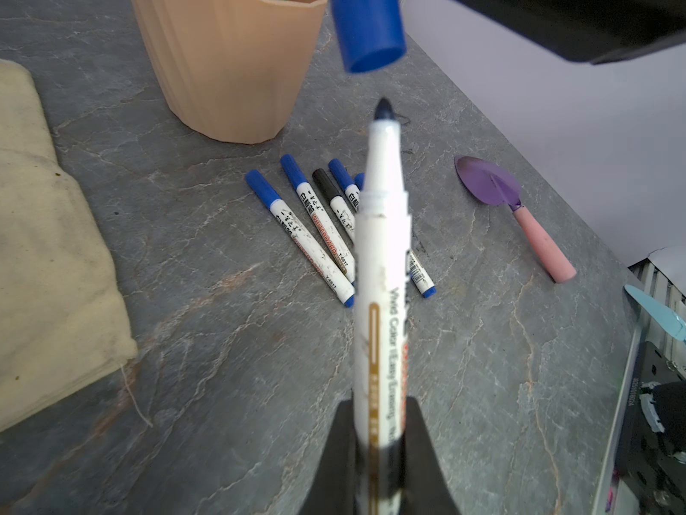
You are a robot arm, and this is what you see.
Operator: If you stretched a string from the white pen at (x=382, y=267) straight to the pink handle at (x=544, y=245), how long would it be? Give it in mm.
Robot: 363
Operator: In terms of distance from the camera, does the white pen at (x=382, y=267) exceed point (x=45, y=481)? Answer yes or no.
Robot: No.
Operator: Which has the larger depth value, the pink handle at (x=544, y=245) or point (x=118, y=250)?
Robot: pink handle at (x=544, y=245)
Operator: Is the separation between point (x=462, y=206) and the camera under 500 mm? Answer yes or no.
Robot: Yes.
